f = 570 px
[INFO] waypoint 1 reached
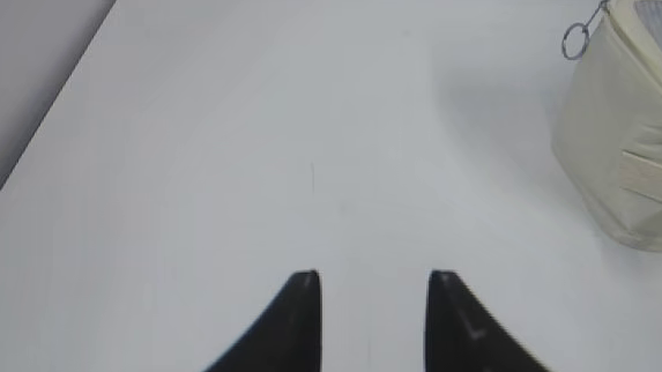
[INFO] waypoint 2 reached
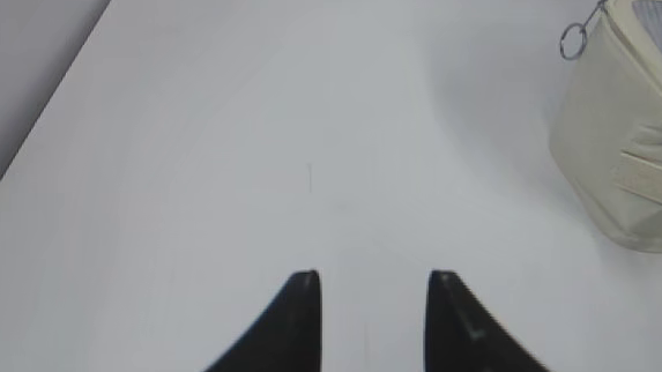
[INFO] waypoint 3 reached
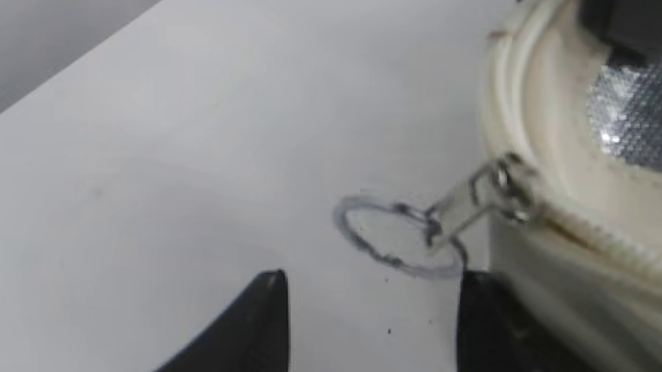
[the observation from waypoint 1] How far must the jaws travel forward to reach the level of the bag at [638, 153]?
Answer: Approximately 0.255 metres.
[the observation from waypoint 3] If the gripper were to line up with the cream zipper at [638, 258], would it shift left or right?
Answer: Right.
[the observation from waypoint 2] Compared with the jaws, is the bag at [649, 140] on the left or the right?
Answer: Right.
